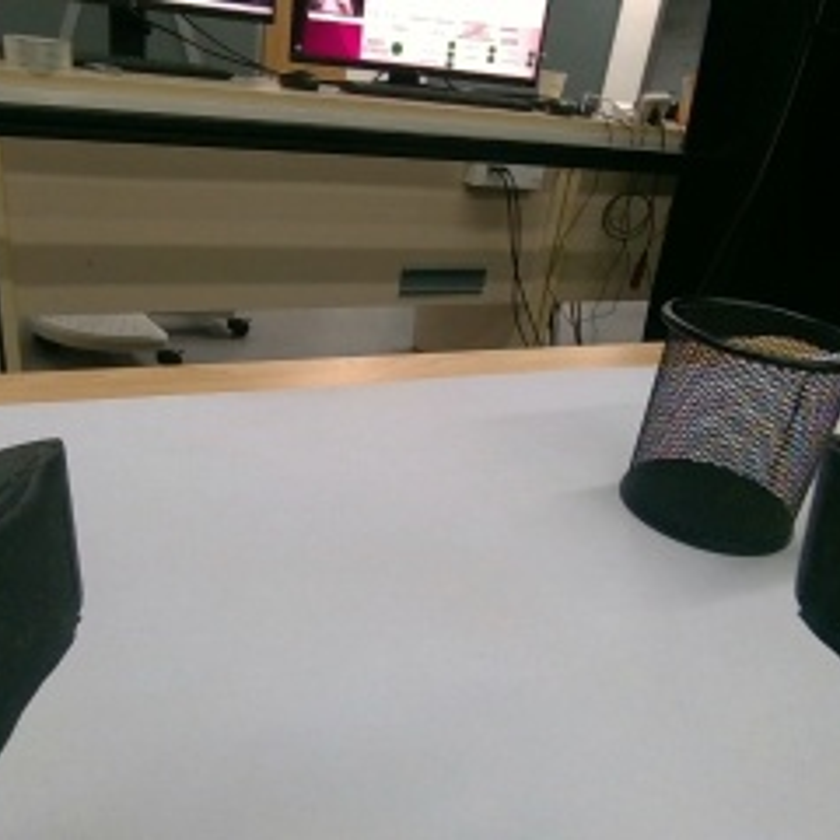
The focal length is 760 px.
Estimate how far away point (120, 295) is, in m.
1.454
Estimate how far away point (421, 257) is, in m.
1.637
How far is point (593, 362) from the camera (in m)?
0.629
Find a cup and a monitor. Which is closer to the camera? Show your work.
Cup: pixel (757, 369), depth ≈ 31.2 cm
Monitor: pixel (449, 40), depth ≈ 174.2 cm
Compare the depths: 31.2 < 174.2
Closer: cup
